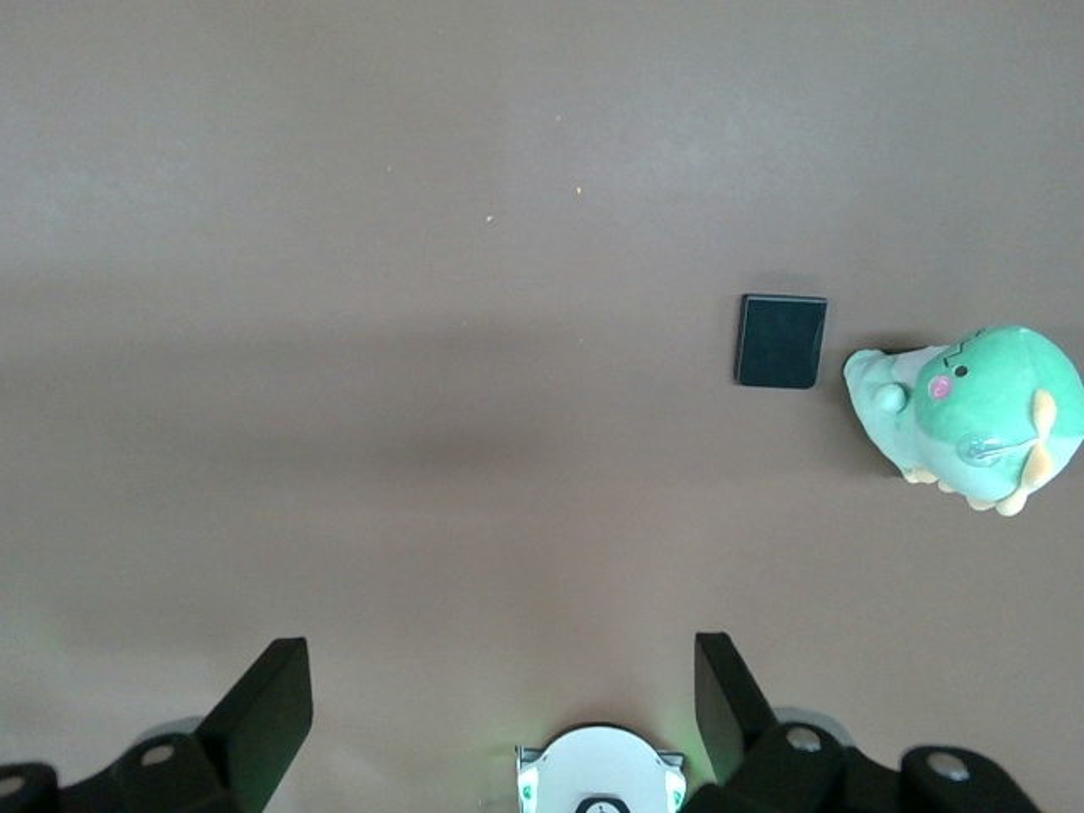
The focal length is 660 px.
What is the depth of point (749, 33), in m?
0.532
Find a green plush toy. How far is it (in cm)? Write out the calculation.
Position in the image: (976, 415)
Edges: (957, 343), (987, 506)
Apparent size = sqrt((987 - 957)**2 + (506 - 343)**2) = 166 px
Real size ~ 11.8 cm
Distance from the camera = focal length * real size / apparent size = 660 * 11.8 / 166 = 46.9 cm
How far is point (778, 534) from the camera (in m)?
0.648
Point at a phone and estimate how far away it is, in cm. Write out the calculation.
Position in the image: (781, 331)
Edges: (776, 386), (785, 295)
Apparent size = sqrt((785 - 776)**2 + (386 - 295)**2) = 91 px
Real size ~ 8.3 cm
Distance from the camera = focal length * real size / apparent size = 660 * 8.3 / 91 = 60.2 cm
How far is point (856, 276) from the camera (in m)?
0.579
